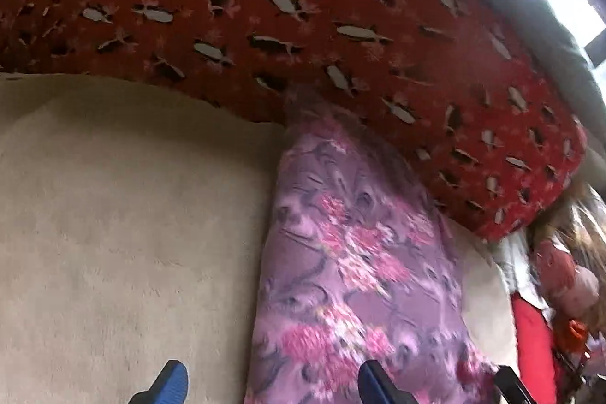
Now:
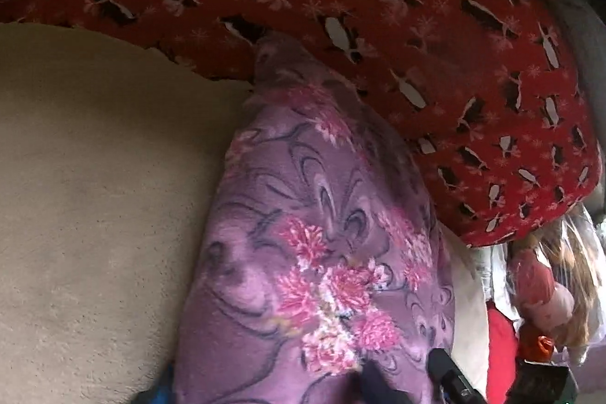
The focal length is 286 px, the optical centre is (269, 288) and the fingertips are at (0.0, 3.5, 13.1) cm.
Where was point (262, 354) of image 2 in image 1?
[315, 259]
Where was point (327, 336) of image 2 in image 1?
[354, 264]
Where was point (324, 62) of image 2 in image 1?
[332, 101]
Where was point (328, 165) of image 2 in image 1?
[341, 166]
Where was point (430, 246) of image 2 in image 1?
[430, 223]
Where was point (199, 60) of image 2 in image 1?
[239, 108]
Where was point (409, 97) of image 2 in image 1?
[400, 117]
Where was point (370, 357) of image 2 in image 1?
[388, 283]
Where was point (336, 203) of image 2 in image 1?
[349, 188]
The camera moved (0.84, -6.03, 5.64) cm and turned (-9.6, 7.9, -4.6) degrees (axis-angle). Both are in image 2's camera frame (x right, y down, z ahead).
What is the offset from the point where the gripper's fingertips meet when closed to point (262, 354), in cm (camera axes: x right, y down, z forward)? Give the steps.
Same point in image 1: (315, 259)
Lens distortion: small
With the camera's turn undone = (315, 259) rotated by (9.6, -7.9, 4.6) degrees = (280, 212)
Disparity in y = 212 - 354 = -142 px
Pixels from centre = 212 - 288 = -76 px
Depth = (focal length · move down - pixels from centre · move ahead) / disparity = (286 · (-6.03) - (-76) · 5.64) / (-142) = (-1724.58 - (-428.64)) / (-142) = -1295.94 / (-142) = 9.1 cm
Right of the camera = (x - centre x) · depth / focal length = (262 - 269) · 9.1 / 286 = -0.2 cm
Down from the camera = (y - centre y) · depth / focal length = (354 - 288) · 9.1 / 286 = 2.1 cm
From the fingertips = (right, down, depth) - fingertips = (-0.2, 2.1, 9.1) - (0.0, 3.5, 13.1) = (-0.2, -1.4, -4.0) cm
Between the fingers? no
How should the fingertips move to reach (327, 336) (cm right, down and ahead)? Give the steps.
Same point in image 1: (354, 264)
Lens distortion: small
With the camera's turn undone = (354, 264) rotated by (9.6, -7.9, 4.6) degrees = (318, 222)
Disparity in y = 222 - 336 = -114 px
Pixels from centre = 222 - 288 = -66 px
Depth = (focal length · move down - pixels from centre · move ahead) / disparity = (286 · (-6.03) - (-66) · 5.64) / (-114) = (-1724.58 - (-372.24)) / (-114) = -1352.34 / (-114) = 11.9 cm
Right of the camera = (x - centre x) · depth / focal length = (327 - 269) · 11.9 / 286 = 2.4 cm
Down from the camera = (y - centre y) · depth / focal length = (336 - 288) · 11.9 / 286 = 2.0 cm
From the fingertips = (right, down, depth) - fingertips = (2.4, 2.0, 11.9) - (0.0, 3.5, 13.1) = (2.4, -1.5, -1.2) cm
Between the fingers? maybe
